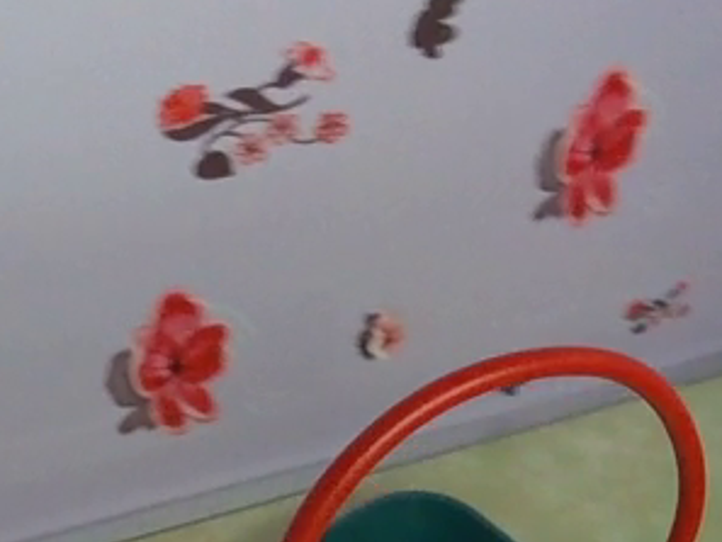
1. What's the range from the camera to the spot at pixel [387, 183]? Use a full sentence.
In camera coordinates, the spot at pixel [387, 183] has a depth of 643 mm.
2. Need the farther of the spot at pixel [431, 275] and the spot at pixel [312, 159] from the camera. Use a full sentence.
Comparing how far the spot at pixel [431, 275] and the spot at pixel [312, 159] are from the camera, the farther is the spot at pixel [431, 275].
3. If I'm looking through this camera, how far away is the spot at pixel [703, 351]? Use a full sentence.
Measured from the camera, the spot at pixel [703, 351] is 892 mm away.
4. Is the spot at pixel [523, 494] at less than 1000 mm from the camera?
Yes
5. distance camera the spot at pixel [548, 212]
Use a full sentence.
The photo places the spot at pixel [548, 212] at a depth of 721 mm.
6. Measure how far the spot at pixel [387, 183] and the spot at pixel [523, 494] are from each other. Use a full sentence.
The spot at pixel [523, 494] lies at a distance from the spot at pixel [387, 183] of about 257 mm.
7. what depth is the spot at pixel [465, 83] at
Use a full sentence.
From the viewpoint of this photo, the spot at pixel [465, 83] is 631 mm away.
